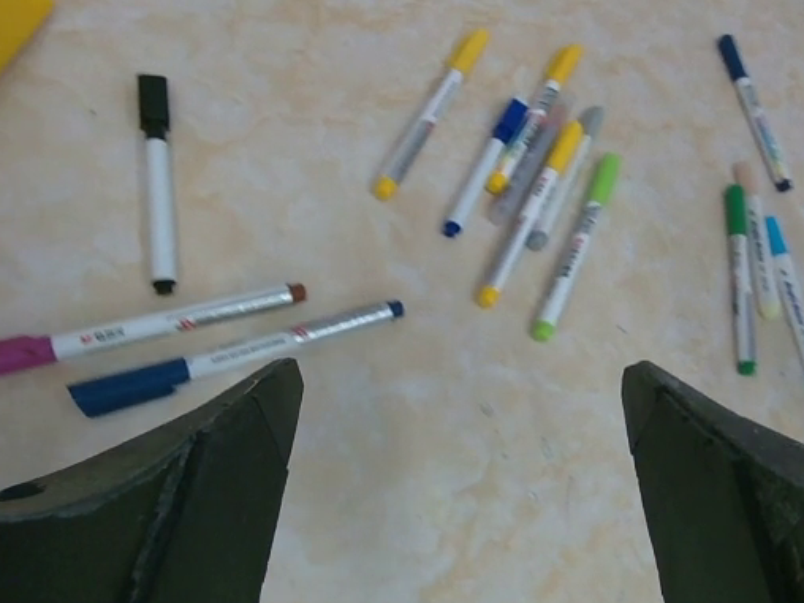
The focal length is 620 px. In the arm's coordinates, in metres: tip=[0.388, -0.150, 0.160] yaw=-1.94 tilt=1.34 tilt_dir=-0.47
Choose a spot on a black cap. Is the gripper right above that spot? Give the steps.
Black cap: pixel (154, 95)
Where the gripper would land: (337, 473)
Gap right in the picture: about -0.103 m
Gap up in the picture: about 0.155 m
Picture right, in the arm's axes = (cos(yaw), sin(yaw)) = (cos(-1.94), sin(-1.94)) = (-0.361, -0.933)
Picture up, in the arm's axes = (-sin(yaw), cos(yaw)) = (0.933, -0.361)
Move = gap right * picture right + gap up * picture up = -0.103 * (-0.361, -0.933) + 0.155 * (0.933, -0.361) = (0.182, 0.040) m
New position = tip + move = (0.388, -0.150) + (0.182, 0.040) = (0.570, -0.110) m
Length of the move = sqrt(0.182^2 + 0.040^2) = 0.186 m
Lined up (within 0.02 m)? 0.186 >= 0.02, so no
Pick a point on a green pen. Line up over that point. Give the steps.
Green pen: pixel (606, 170)
Where the gripper would land: (337, 473)
Gap right in the picture: about 0.151 m
Gap up in the picture: about 0.195 m
Picture right, in the arm's axes = (cos(yaw), sin(yaw)) = (cos(-1.94), sin(-1.94)) = (-0.361, -0.933)
Picture up, in the arm's axes = (-sin(yaw), cos(yaw)) = (0.933, -0.361)
Move = gap right * picture right + gap up * picture up = 0.151 * (-0.361, -0.933) + 0.195 * (0.933, -0.361) = (0.127, -0.211) m
New position = tip + move = (0.388, -0.150) + (0.127, -0.211) = (0.515, -0.361) m
Length of the move = sqrt(0.127^2 + (-0.211)^2) = 0.246 m
Lined up before the move (within 0.02 m)? 0.246 >= 0.02, so no
